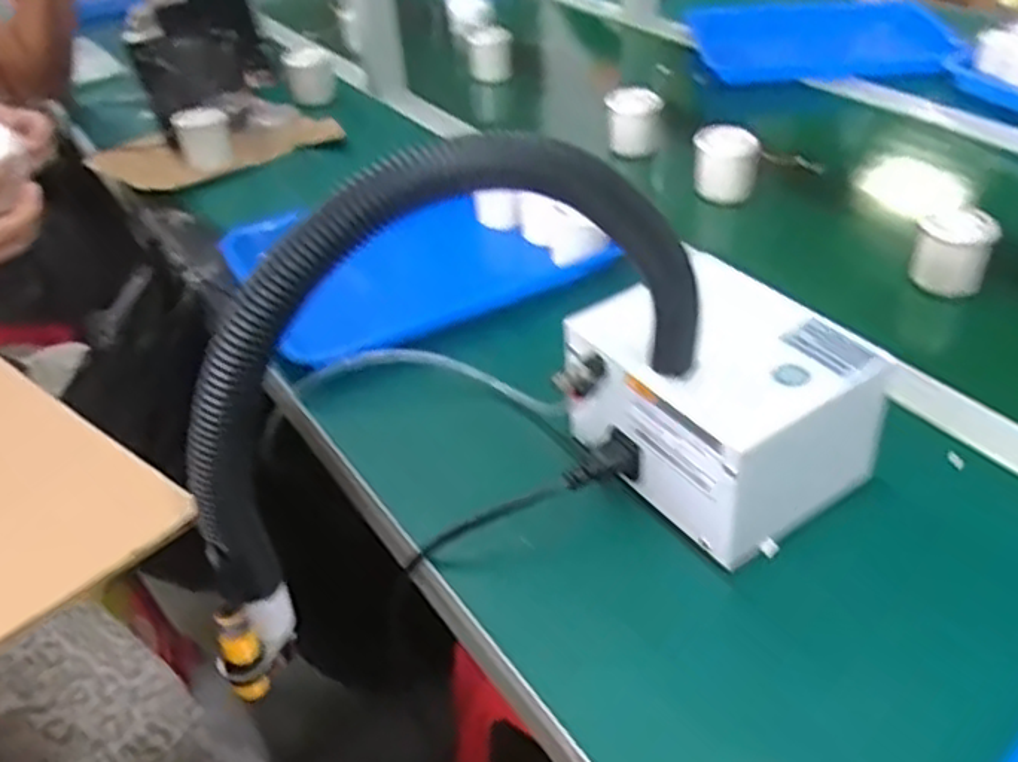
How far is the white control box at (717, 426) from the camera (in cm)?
58.6
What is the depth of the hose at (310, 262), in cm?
47.0
